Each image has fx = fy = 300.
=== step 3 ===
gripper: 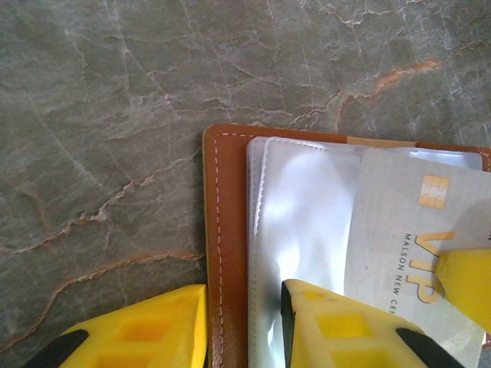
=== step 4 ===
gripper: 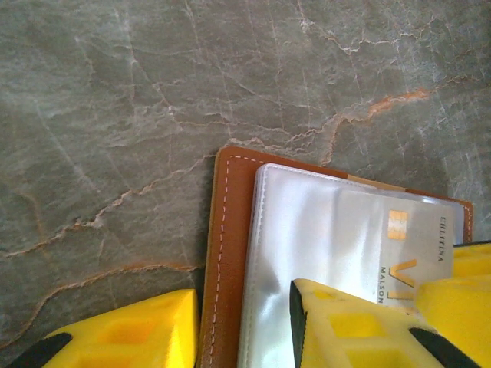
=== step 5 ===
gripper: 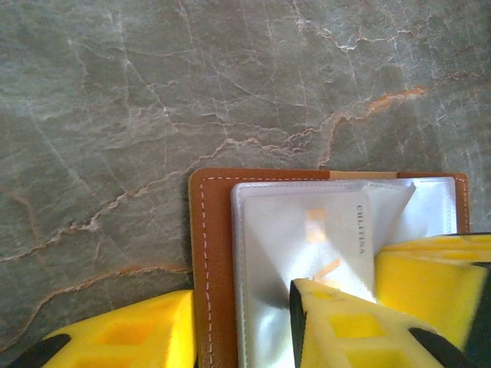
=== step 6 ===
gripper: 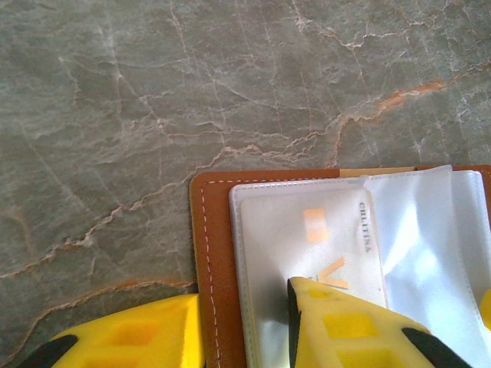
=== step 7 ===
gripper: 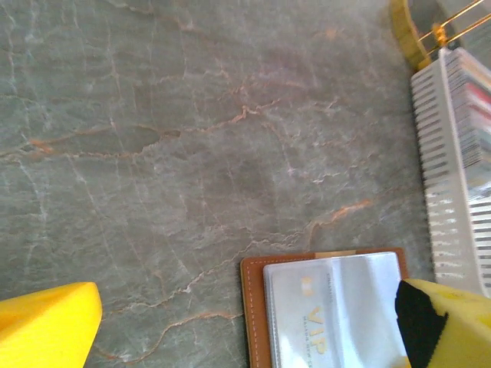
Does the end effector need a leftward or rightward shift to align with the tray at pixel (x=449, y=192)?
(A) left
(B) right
B
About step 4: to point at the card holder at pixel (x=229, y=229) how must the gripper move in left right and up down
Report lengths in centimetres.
left: 0.5 centimetres, up: 1.8 centimetres
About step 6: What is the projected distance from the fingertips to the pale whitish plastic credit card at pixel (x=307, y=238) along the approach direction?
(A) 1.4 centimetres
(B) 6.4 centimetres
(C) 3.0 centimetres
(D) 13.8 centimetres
A
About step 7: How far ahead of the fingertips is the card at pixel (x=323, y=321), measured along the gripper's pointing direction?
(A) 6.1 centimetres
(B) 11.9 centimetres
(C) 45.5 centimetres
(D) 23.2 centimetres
A
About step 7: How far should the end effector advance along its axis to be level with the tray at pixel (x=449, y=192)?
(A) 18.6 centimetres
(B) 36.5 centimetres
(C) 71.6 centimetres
A
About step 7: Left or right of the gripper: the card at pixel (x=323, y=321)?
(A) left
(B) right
B
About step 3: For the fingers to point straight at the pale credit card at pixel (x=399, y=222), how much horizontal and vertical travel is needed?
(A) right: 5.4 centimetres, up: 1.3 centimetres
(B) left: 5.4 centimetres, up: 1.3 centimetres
A
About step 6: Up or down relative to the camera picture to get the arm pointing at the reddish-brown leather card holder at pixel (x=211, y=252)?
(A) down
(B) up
B
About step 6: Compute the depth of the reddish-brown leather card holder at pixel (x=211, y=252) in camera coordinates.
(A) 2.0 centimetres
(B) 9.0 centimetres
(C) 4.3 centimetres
B
